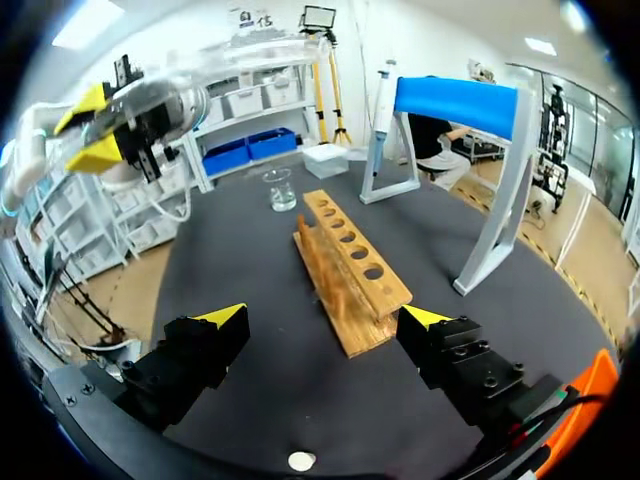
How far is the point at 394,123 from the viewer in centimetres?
249.1

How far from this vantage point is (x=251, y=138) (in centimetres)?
196.8

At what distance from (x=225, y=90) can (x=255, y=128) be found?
578 millimetres

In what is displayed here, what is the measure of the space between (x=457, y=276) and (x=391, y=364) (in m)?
0.17

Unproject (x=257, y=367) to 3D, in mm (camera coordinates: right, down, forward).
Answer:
(-80, 161, 207)

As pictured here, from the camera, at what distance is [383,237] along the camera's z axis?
14.28 inches

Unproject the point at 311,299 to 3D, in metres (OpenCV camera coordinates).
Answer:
(-0.017, 0.091, 0.281)

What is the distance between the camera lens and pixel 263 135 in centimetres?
199.0

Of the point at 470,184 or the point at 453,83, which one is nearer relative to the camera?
the point at 453,83

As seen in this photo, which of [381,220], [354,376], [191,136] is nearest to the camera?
[354,376]

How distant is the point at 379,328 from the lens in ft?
0.71

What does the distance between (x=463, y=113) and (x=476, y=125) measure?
27 millimetres

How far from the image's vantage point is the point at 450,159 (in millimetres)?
1483

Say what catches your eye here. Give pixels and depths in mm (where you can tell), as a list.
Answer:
- beaker (280, 190)
- rack (350, 262): 212 mm

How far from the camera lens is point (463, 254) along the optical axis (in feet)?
0.97

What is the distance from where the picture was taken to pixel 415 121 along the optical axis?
143.4 cm

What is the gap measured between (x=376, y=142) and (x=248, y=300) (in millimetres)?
345
